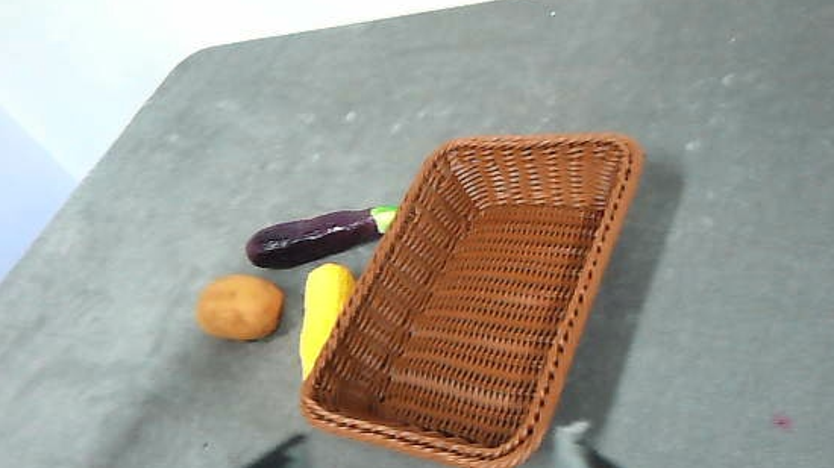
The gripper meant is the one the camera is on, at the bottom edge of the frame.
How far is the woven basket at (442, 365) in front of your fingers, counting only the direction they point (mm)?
367 mm forward.
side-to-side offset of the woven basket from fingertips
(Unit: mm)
2 mm to the left.
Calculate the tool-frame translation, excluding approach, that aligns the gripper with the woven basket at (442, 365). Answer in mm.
2 mm to the left, 155 mm down.
